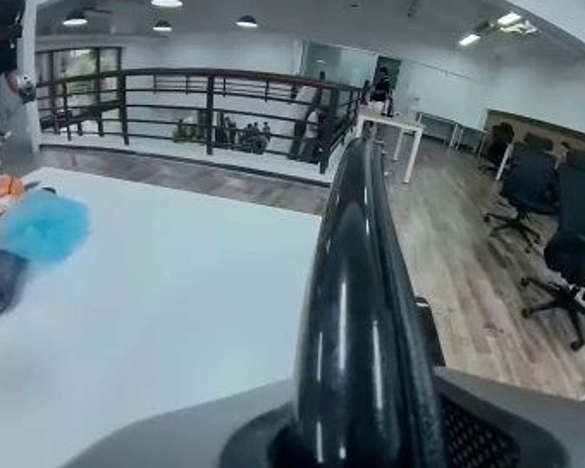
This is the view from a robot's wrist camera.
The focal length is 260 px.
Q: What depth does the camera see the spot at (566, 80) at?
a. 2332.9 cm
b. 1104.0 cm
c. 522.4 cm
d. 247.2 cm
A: d. 247.2 cm
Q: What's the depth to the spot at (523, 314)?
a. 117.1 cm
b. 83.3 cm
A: a. 117.1 cm
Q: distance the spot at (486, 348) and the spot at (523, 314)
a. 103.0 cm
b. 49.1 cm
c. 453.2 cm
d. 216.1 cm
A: b. 49.1 cm
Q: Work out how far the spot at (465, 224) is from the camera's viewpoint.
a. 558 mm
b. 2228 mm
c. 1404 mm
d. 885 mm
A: b. 2228 mm
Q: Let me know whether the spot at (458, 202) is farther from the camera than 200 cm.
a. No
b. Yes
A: b. Yes
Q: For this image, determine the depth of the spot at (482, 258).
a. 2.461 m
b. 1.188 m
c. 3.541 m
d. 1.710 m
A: d. 1.710 m
